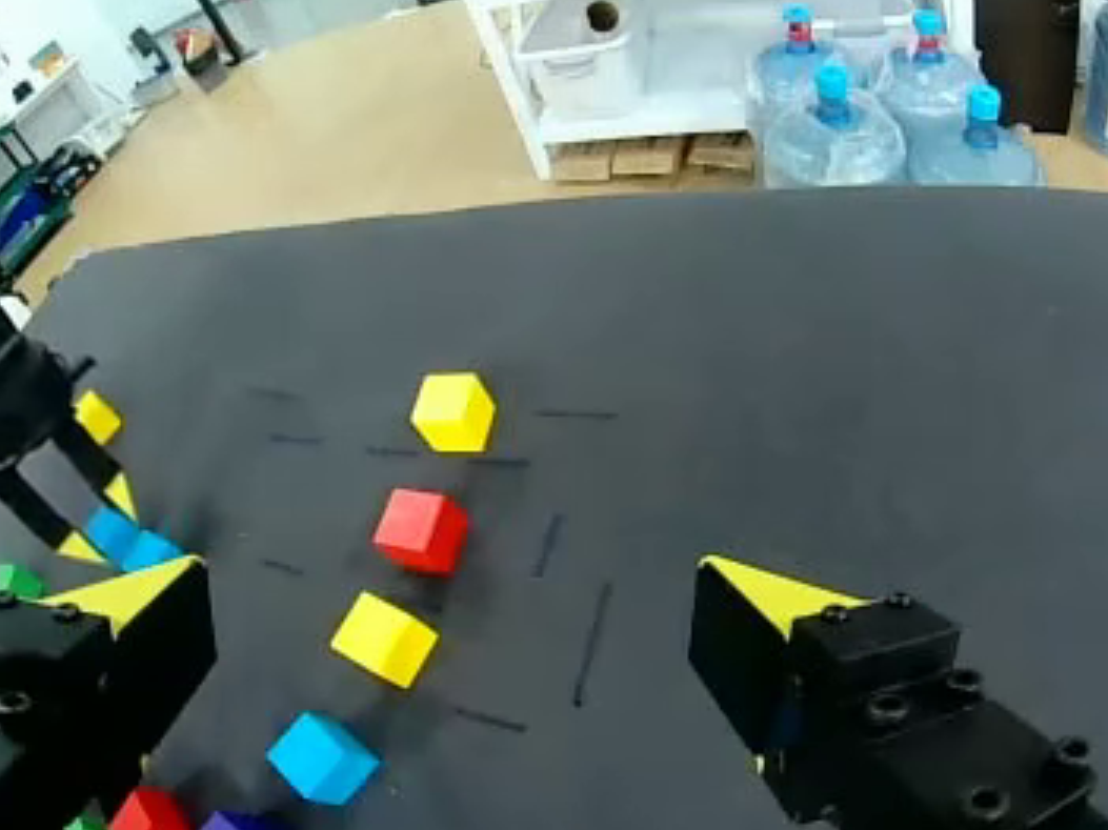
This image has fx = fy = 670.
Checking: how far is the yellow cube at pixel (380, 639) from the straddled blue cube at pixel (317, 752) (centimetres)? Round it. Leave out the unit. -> 6
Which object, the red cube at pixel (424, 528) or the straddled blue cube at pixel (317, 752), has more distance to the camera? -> red cube
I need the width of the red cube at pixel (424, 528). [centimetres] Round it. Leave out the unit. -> 4
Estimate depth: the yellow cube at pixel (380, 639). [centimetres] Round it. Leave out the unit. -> 27
